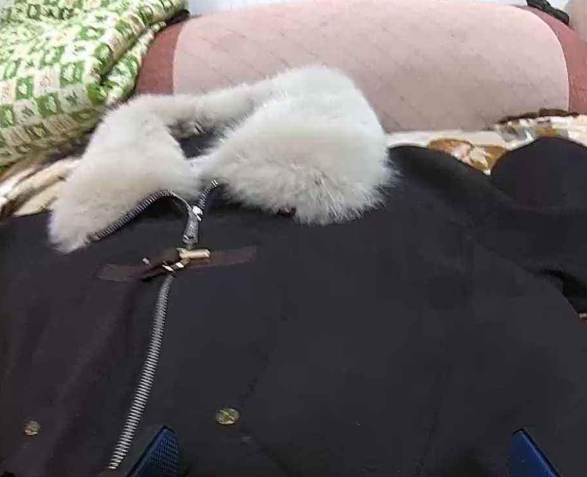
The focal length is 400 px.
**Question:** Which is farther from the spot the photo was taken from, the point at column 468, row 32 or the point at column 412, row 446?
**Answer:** the point at column 468, row 32

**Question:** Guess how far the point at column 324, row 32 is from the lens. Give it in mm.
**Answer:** 548mm

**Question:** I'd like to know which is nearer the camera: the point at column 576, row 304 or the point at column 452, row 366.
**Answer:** the point at column 452, row 366

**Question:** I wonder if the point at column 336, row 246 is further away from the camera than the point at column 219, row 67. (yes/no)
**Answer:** no

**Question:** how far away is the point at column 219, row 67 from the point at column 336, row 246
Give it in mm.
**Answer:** 417mm

